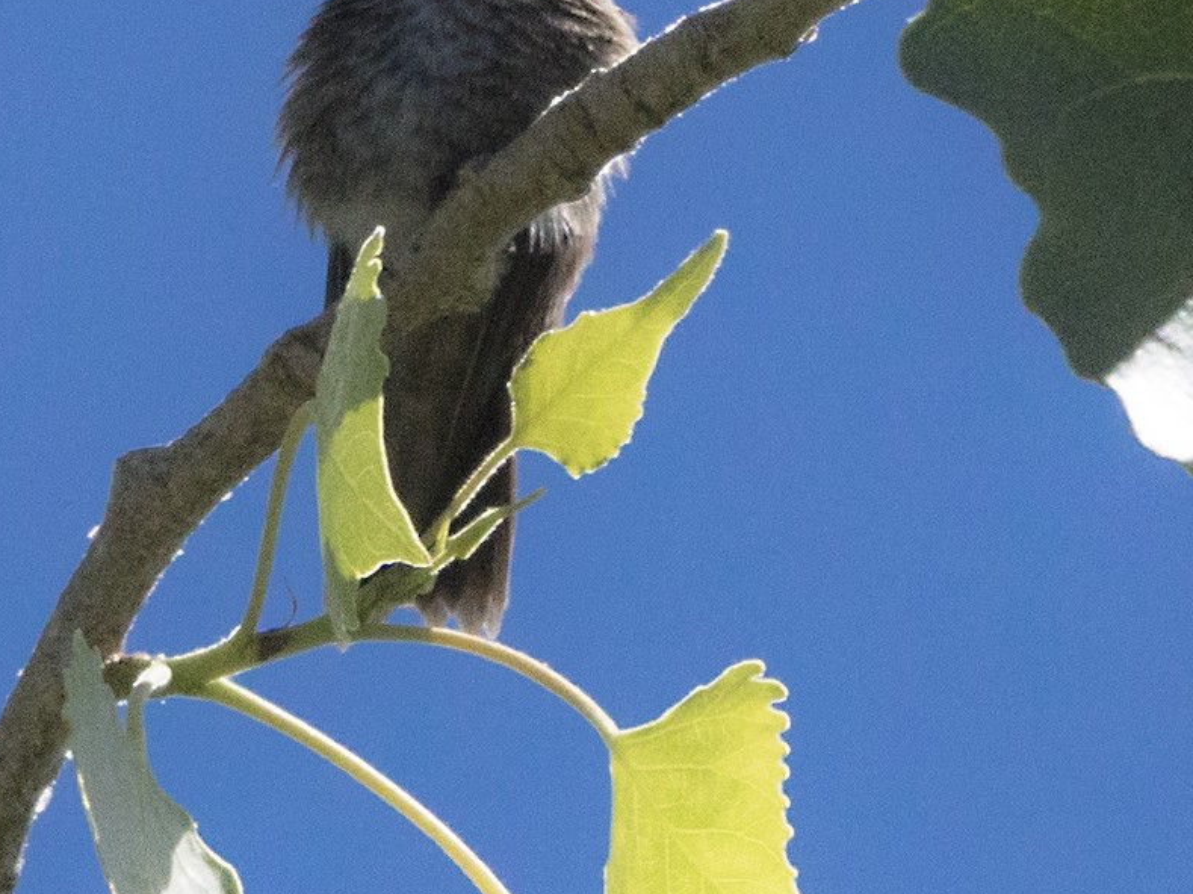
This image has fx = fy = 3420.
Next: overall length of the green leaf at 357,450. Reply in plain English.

Judging from the image, the green leaf at 357,450 is about 3.2 centimeters long.

